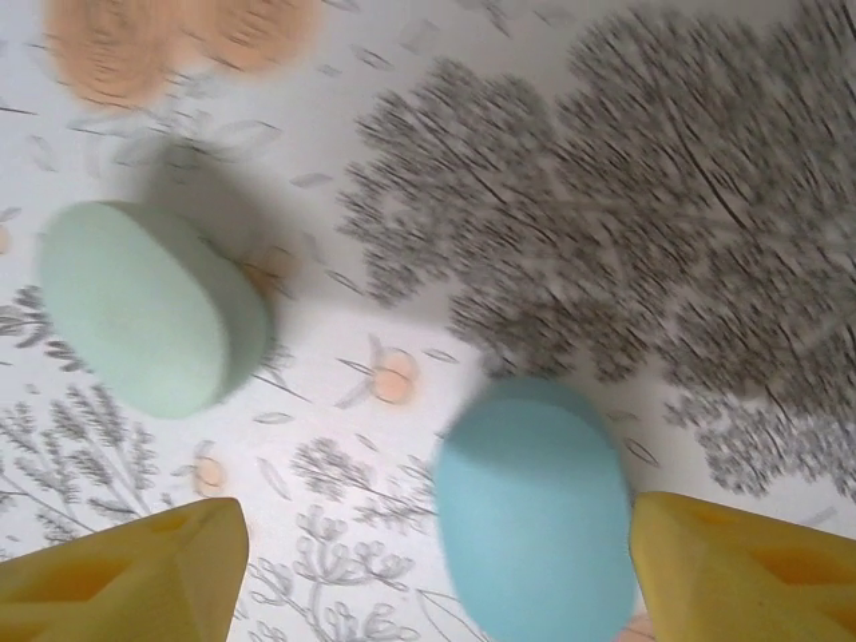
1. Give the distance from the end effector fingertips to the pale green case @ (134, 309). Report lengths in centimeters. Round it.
8 centimeters, roughly.
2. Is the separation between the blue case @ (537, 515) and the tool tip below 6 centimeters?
Yes.
